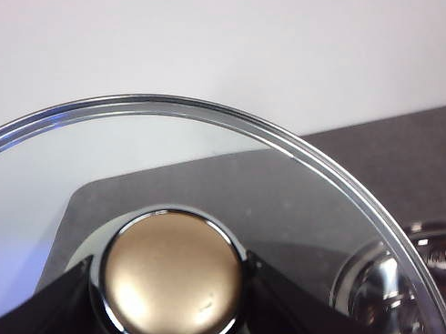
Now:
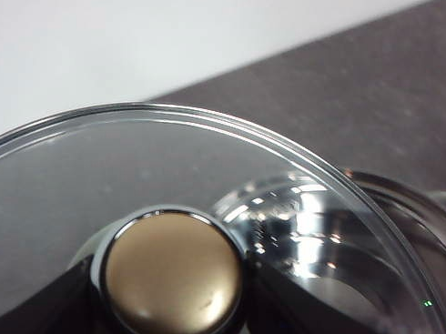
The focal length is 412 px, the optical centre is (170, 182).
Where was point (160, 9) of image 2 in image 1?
[324, 53]
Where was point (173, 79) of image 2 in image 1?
[324, 119]
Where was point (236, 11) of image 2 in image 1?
[402, 59]
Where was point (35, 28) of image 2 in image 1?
[207, 62]
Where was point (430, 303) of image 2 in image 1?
out of view
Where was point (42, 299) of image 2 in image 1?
on the gripper
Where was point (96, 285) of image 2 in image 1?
on the gripper
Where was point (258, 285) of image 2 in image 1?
on the gripper
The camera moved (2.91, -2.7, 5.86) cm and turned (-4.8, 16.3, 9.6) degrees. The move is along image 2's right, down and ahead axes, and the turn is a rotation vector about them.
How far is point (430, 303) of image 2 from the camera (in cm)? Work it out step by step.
Same point in image 1: out of view, so can't triangulate
Depth by eye ≈ 16.0 cm
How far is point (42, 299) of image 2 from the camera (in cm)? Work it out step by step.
Same point in image 1: it moves with the camera, so can't triangulate
Depth by eye ≈ 9.8 cm
